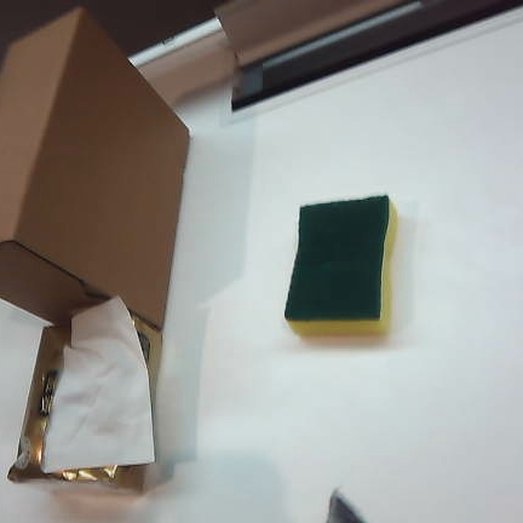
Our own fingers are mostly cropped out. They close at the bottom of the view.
- distance, fingertips to the brown cardboard box near column 62, row 223: 33.9 cm
- lateral gap from the gripper to the sponge: 10.2 cm right
- gripper advance to level with the sponge: 28.1 cm
